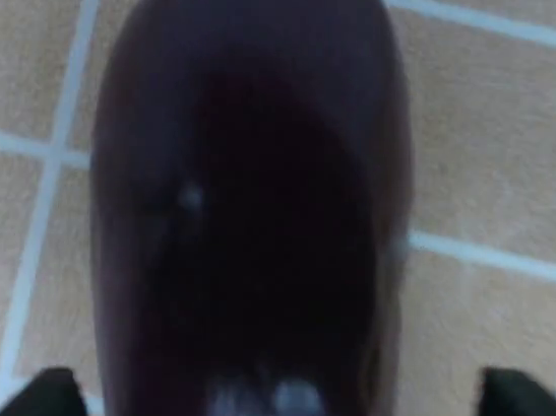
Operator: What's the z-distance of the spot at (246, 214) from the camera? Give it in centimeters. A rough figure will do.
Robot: 12 centimeters
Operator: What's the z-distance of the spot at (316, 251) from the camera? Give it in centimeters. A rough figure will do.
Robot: 12 centimeters
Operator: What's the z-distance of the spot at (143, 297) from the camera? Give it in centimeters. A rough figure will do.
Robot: 12 centimeters
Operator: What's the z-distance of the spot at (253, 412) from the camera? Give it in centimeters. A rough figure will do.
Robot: 12 centimeters
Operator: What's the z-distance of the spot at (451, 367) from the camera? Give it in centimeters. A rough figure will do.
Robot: 17 centimeters
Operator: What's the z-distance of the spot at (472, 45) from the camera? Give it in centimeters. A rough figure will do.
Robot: 17 centimeters
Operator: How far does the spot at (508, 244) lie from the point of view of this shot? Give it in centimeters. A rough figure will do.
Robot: 17 centimeters
